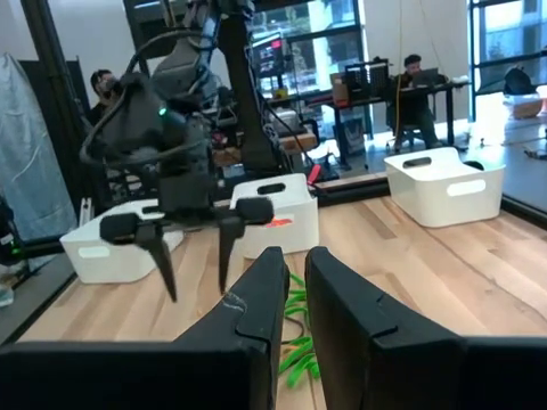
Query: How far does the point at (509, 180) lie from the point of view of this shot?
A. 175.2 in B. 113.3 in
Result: B
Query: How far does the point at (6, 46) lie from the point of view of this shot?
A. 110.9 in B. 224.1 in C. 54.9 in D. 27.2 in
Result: A
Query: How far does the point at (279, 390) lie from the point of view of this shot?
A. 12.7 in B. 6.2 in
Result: A
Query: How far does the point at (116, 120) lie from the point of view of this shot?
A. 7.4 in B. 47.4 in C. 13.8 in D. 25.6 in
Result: C
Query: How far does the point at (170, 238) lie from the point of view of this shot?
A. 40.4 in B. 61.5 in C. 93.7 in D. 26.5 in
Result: D
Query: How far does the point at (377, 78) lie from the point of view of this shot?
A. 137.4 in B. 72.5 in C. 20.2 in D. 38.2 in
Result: A
